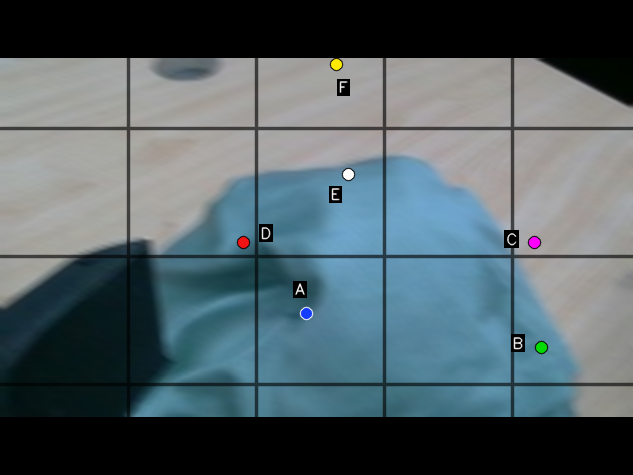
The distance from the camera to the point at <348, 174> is 222 mm.
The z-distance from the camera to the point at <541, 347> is 200 mm.
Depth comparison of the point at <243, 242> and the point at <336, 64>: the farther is the point at <336, 64>.
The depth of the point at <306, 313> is 184 mm.
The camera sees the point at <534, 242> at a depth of 296 mm.
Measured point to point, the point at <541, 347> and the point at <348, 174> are 104 mm apart.
